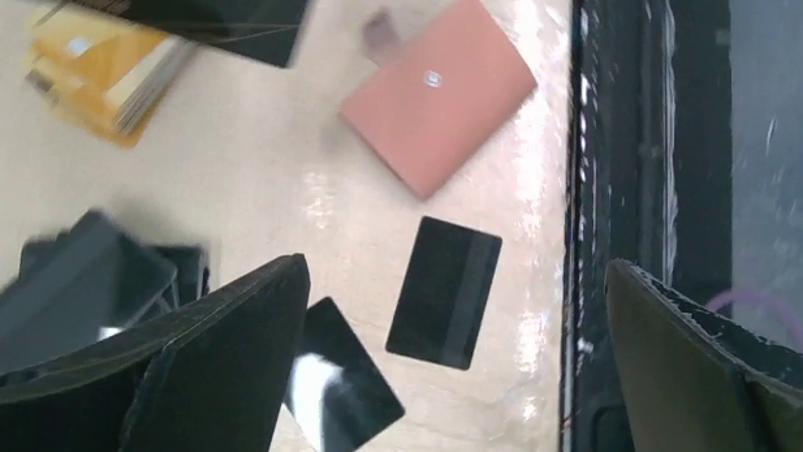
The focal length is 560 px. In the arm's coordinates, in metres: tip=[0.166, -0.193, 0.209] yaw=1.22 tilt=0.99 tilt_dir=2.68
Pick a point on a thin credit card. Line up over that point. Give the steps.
Thin credit card: at (454, 254)
Going straight down, the gripper lands at: (411, 266)
Gap right in the image: about 0.027 m
Gap up in the image: about 0.008 m
Image right, in the arm's axes = (cos(yaw), sin(yaw)) = (cos(1.22), sin(1.22)) = (0.344, 0.939)
Image up, in the arm's axes = (-sin(yaw), cos(yaw)) = (-0.939, 0.344)
Move = gap right * image right + gap up * image up = 0.027 * (0.344, 0.939) + 0.008 * (-0.939, 0.344) = (0.002, 0.028) m
New position = tip + move = (0.166, -0.193) + (0.002, 0.028) = (0.168, -0.165) m
Length of the move = sqrt(0.002^2 + 0.028^2) = 0.028 m
Already lined up (within 0.02 m)? 0.028 >= 0.02, so no
